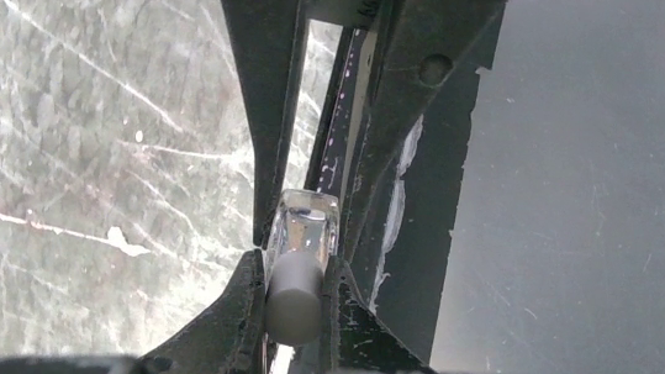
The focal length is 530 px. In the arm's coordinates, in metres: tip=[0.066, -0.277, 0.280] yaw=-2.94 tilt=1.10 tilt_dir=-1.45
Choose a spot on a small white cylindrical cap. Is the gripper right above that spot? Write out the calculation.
Small white cylindrical cap: pixel (294, 289)
Where the gripper would land: (264, 297)
Gap right in the image: about -0.006 m, after correcting for the viewing angle (in raw pixels, the point is right of the landing spot)
Gap up in the image: about -0.009 m
Image right, in the arm's axes = (cos(yaw), sin(yaw)) = (cos(-2.94), sin(-2.94)) = (-0.980, -0.200)
Image up, in the arm's axes = (-sin(yaw), cos(yaw)) = (0.200, -0.980)
Move = gap right * image right + gap up * image up = -0.006 * (-0.980, -0.200) + (-0.009) * (0.200, -0.980) = (0.004, 0.010) m
New position = tip + move = (0.066, -0.277) + (0.004, 0.010) = (0.070, -0.267) m
Length of the move = sqrt(0.004^2 + 0.010^2) = 0.011 m
Lined up (within 0.02 m)? 0.011 < 0.02, so yes
